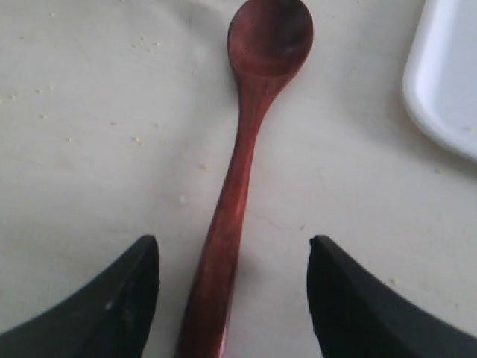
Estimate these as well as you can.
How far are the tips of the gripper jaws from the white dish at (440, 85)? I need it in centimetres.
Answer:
~14.1 centimetres
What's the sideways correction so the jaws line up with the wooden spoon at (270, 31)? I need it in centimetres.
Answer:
right 1.9 centimetres
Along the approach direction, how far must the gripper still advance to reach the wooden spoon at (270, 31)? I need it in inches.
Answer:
~4.1 inches
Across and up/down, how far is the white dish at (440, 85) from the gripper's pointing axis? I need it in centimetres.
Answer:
right 10.4 centimetres; up 4.3 centimetres
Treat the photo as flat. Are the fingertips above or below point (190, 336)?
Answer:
above
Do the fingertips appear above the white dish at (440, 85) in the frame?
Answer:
no
